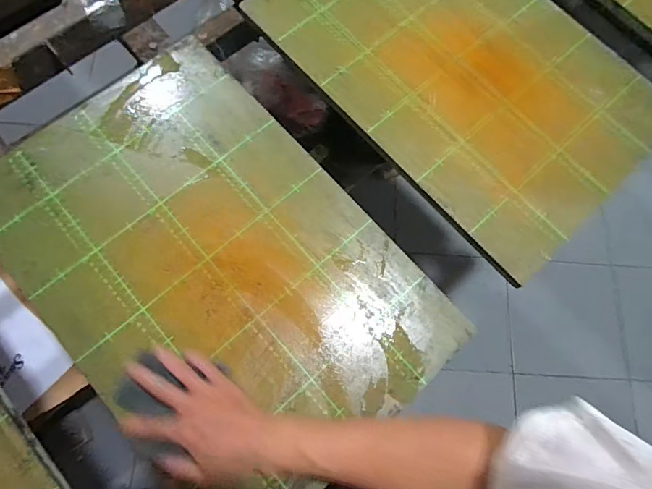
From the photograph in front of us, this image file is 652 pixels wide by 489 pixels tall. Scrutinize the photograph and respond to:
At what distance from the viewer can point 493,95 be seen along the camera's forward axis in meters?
0.673

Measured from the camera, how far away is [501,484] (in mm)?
328

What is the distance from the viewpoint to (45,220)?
0.554 m

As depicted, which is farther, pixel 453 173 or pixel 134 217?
pixel 453 173

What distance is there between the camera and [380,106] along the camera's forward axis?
64.4 centimetres

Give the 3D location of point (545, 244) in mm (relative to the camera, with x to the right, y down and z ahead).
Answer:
(299, 2, 593)

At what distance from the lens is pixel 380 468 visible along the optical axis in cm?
39.1

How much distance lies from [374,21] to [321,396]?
57.0 cm

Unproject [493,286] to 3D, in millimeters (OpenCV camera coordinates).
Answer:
(587, 151, 1517)

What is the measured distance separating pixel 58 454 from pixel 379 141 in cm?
128.5

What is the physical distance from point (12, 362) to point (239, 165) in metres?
0.925

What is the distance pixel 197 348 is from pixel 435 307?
30.5 cm

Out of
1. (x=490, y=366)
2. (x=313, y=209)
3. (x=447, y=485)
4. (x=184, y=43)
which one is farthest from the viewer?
(x=490, y=366)

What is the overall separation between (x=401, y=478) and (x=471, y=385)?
1250mm

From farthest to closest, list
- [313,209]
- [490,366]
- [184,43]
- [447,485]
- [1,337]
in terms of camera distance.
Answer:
[490,366] → [1,337] → [184,43] → [313,209] → [447,485]

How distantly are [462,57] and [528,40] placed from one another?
0.369 ft

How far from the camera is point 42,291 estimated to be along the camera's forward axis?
0.531 metres

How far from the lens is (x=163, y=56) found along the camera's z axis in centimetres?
65.1

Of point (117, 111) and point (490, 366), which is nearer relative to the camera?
point (117, 111)

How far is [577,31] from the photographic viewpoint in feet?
2.318

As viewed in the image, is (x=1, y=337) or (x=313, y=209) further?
(x=1, y=337)

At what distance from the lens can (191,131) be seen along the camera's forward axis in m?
0.613

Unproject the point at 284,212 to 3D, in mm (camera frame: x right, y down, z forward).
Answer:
(-57, -42, 581)
